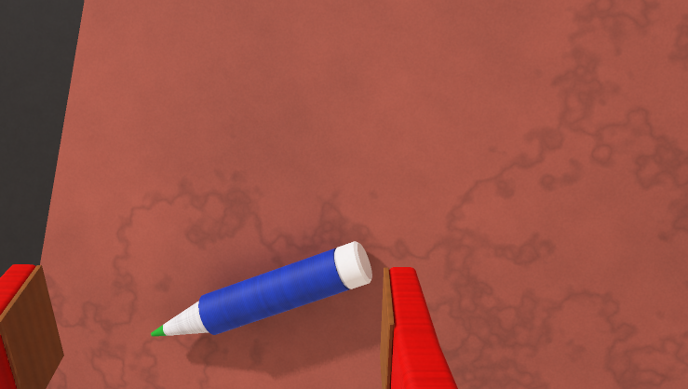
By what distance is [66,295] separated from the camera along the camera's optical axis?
26.1cm

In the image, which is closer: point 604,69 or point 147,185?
point 604,69

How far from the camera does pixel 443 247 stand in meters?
0.232

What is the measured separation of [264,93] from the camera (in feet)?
0.769

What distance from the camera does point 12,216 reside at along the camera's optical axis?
0.854ft

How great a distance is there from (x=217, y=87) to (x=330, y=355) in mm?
105

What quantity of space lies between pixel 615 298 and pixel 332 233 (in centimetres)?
9.9

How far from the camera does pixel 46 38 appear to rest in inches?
9.68

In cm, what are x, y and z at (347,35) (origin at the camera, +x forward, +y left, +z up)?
(22.6, -0.1, 5.4)

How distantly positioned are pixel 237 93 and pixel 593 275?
137 mm

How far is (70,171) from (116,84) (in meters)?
0.039

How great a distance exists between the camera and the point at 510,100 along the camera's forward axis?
0.722 feet

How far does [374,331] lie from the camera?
0.242m

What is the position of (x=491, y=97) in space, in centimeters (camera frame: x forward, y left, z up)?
(22.1, -4.9, 3.2)

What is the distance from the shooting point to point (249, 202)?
242mm

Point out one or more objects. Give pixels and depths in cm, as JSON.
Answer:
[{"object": "marker", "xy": [274, 292], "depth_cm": 23.0}]
